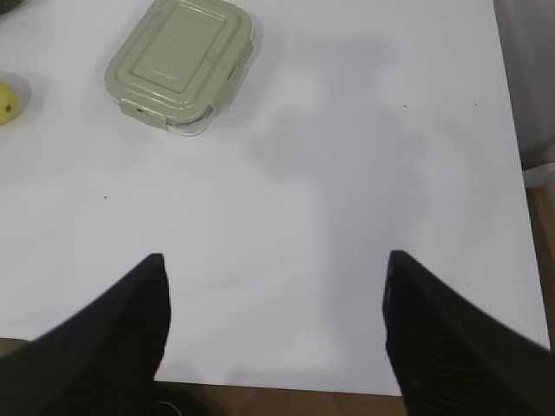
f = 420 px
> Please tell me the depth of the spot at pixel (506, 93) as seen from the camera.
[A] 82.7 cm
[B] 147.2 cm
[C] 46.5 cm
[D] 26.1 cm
C
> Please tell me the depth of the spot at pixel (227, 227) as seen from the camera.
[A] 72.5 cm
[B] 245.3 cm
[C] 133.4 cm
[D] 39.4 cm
D
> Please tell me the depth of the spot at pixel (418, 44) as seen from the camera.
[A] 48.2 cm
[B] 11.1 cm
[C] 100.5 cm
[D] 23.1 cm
A
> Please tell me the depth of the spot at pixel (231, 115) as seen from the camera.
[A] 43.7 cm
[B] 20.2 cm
A
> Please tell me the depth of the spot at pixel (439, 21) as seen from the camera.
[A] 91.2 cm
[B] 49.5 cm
B
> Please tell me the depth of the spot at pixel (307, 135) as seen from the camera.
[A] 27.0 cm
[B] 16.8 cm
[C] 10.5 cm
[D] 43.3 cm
D
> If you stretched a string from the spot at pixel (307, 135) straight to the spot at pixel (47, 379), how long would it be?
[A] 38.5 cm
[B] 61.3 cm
A
